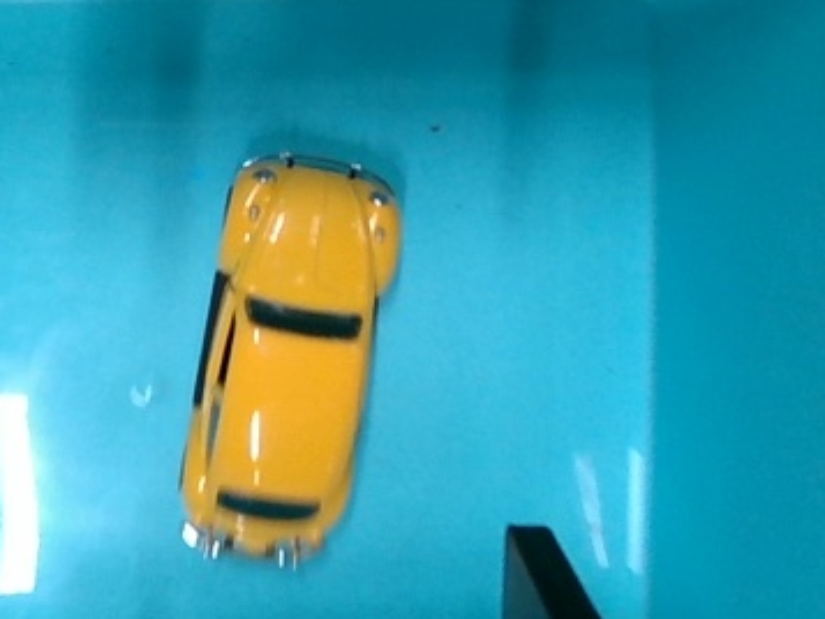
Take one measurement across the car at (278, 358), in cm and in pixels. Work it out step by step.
Actual span ≈ 4.4 cm
Opposite edges: (204, 346), (368, 374)
Span in pixels = √((368 - 204)² + (374 - 346)²) = 166 px
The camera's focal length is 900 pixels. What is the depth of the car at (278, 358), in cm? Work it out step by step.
Depth = focal length × actual span / span in pixels = 900 × 4.4 / 166 = 23.9 cm
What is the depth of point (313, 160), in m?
0.26
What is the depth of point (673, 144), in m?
0.26
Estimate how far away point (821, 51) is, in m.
0.20
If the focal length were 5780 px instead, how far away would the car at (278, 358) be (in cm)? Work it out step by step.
Depth = focal length × actual span / span in pixels = 5780 × 4.4 / 166 = 153.2 cm
